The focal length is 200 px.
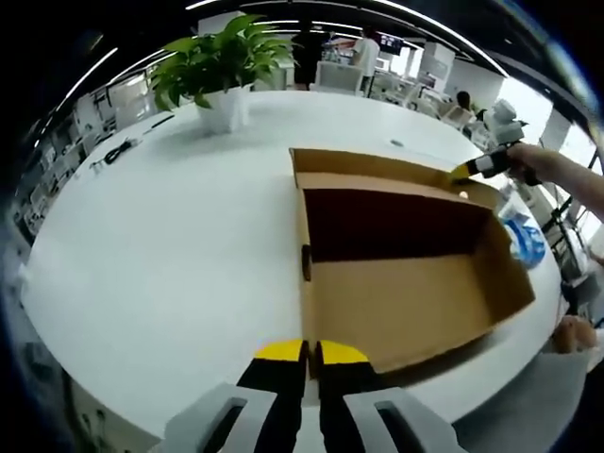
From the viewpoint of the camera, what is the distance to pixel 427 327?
0.185 metres

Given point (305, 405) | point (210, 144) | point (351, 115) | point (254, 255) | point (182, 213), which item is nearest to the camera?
point (305, 405)

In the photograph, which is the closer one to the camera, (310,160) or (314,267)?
(314,267)

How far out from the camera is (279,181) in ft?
1.049

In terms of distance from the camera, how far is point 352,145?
41.9cm

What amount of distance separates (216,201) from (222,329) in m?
0.198

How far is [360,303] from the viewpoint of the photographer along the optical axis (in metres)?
0.198

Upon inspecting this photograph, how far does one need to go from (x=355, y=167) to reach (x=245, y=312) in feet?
0.913

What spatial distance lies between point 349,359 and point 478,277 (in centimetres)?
28.6

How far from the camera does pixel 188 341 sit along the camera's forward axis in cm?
17.0

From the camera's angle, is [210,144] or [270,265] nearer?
[270,265]

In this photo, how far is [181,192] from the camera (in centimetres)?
29.5

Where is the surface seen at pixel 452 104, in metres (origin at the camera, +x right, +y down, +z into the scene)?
(1.834, -1.889, 1.603)

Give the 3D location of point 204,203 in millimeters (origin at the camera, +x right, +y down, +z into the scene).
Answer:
(-174, -72, 282)

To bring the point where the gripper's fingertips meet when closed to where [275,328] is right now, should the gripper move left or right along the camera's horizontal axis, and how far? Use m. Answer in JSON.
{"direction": "left", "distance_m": 0.036}

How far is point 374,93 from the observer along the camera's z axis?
2.143m

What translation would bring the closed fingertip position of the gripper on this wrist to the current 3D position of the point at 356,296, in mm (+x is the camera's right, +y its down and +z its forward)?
(48, 1, 78)

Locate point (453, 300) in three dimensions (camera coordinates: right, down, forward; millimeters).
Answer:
(186, 69, 210)

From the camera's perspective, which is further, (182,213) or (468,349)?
(182,213)

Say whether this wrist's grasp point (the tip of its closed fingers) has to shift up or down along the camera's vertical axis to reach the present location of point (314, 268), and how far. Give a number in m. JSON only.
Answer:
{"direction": "up", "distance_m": 0.028}

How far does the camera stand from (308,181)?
0.889 ft

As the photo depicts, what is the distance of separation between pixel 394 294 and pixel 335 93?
98.8 cm

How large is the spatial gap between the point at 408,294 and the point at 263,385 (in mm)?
192

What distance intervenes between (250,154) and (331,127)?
0.251m

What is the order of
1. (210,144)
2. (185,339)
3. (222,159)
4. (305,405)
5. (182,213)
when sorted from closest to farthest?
(305,405)
(185,339)
(182,213)
(222,159)
(210,144)

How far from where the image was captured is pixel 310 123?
0.485 m

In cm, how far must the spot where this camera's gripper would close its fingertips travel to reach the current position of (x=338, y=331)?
6.9
